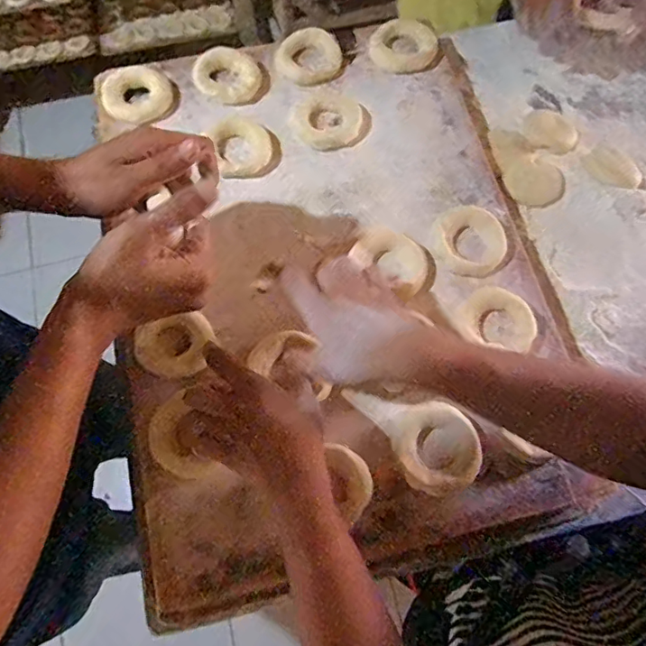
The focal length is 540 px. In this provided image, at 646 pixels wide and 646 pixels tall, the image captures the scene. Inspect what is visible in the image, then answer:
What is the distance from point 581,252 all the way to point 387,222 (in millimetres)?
224

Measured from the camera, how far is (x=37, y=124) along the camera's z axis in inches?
70.95

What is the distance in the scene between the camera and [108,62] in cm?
170.9

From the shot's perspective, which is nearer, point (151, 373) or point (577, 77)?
point (151, 373)

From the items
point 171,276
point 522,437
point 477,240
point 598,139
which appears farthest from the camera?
point 598,139

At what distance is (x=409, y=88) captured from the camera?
645mm

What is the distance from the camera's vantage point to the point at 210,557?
1.557ft

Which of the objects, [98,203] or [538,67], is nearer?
[98,203]

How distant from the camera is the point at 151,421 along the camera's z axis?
50.5 cm

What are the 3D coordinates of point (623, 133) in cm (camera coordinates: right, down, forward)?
(37.4, -23.5, 66.4)

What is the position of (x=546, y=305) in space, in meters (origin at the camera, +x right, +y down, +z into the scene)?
(0.234, -0.018, 0.560)

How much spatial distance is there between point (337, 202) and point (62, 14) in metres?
1.452

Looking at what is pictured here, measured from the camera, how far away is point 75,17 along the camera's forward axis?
156.9 cm

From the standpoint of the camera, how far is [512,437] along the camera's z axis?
495 millimetres

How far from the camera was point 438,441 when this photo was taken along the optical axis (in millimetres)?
502

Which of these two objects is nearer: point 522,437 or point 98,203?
point 98,203

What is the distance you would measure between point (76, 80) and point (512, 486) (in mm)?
1818

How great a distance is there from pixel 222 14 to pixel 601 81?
1290 mm

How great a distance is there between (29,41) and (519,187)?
62.36 inches

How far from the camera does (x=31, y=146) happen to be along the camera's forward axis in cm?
182.7

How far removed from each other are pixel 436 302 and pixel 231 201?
24.7 cm

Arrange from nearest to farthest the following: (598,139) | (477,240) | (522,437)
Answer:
(522,437)
(477,240)
(598,139)

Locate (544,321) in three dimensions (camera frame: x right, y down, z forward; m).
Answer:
(0.226, -0.001, 0.547)
